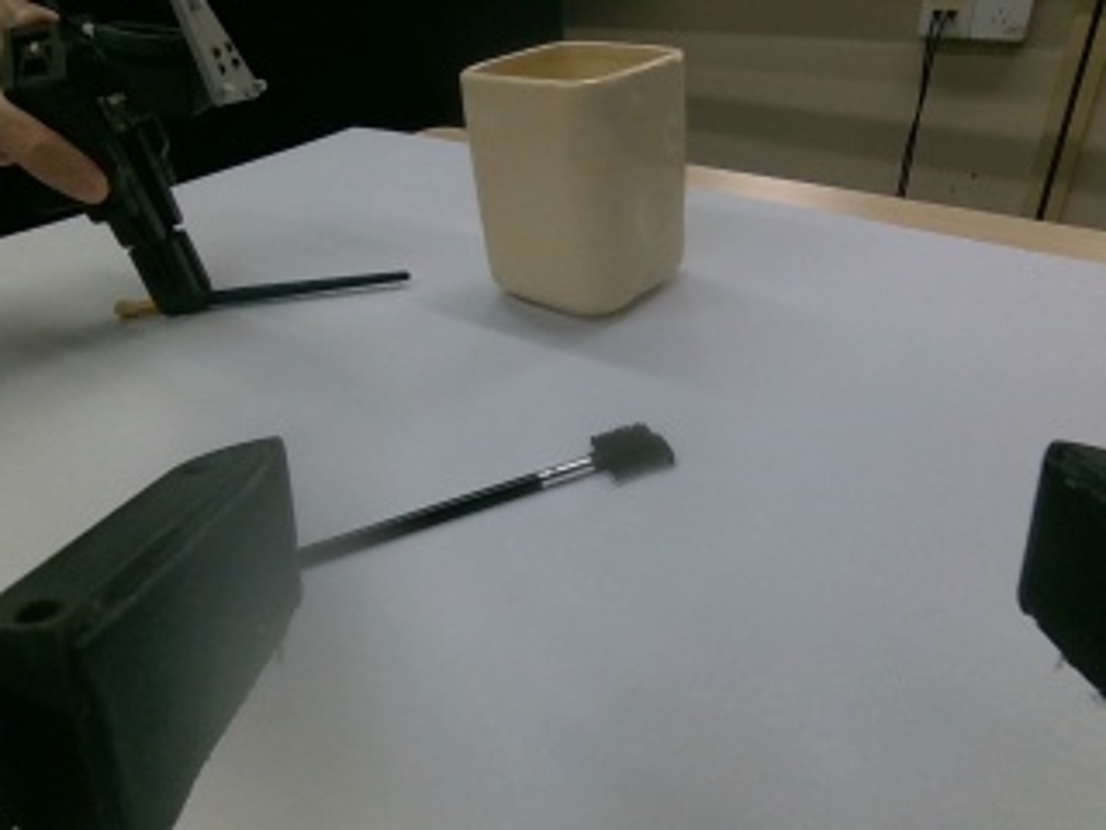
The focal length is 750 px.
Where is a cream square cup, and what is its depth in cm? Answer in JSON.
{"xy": [572, 105], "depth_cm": 30.3}
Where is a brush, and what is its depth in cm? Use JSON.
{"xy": [630, 451], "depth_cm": 27.8}
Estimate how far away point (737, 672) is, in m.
0.200
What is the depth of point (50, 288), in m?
0.446
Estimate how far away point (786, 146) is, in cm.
155.0
